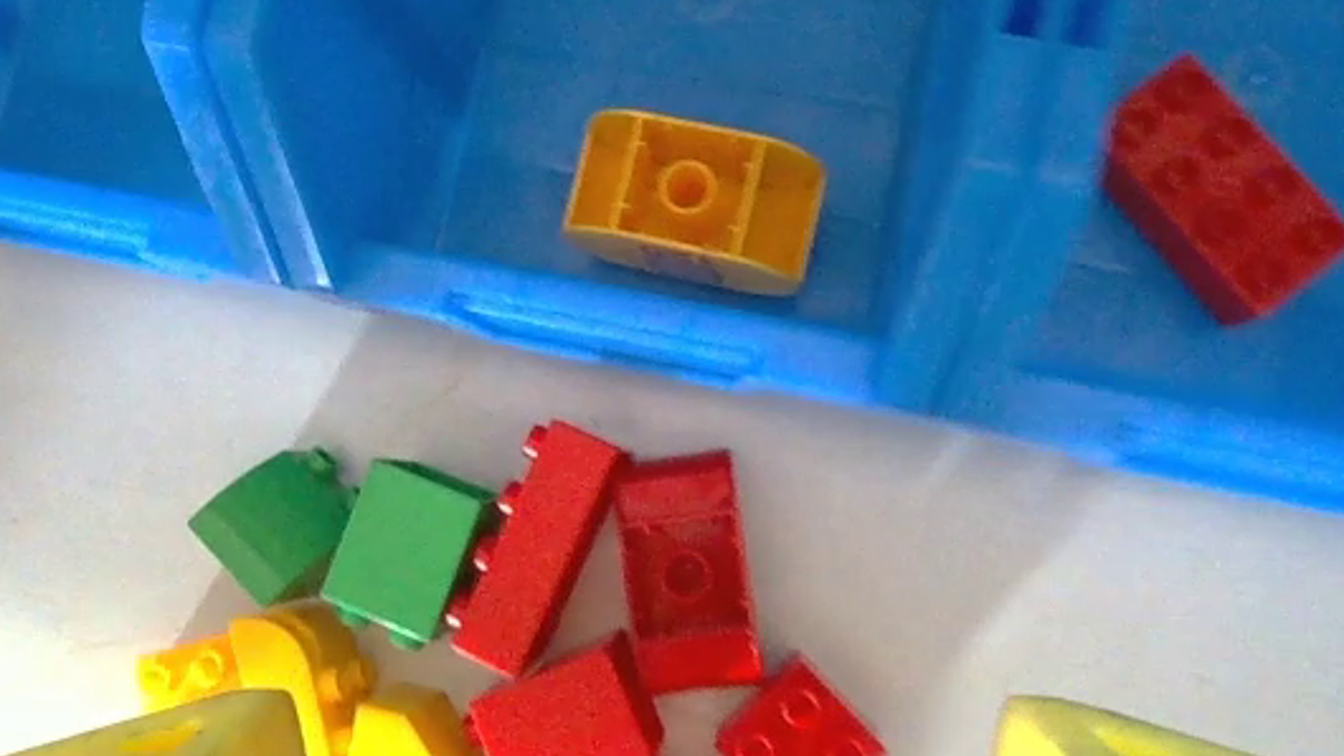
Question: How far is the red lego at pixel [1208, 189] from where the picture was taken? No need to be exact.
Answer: Approximately 25 cm.

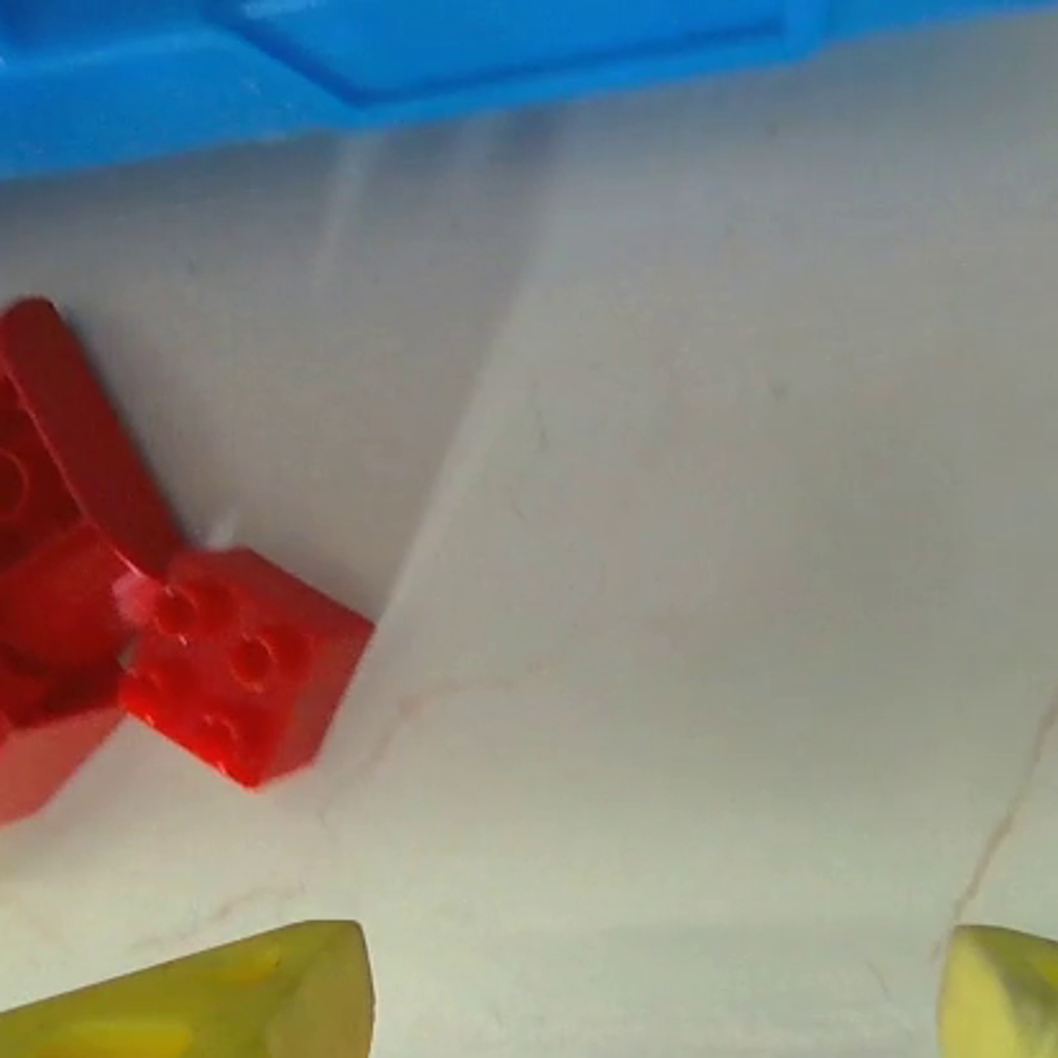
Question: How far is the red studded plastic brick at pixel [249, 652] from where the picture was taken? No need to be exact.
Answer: Approximately 17 cm.

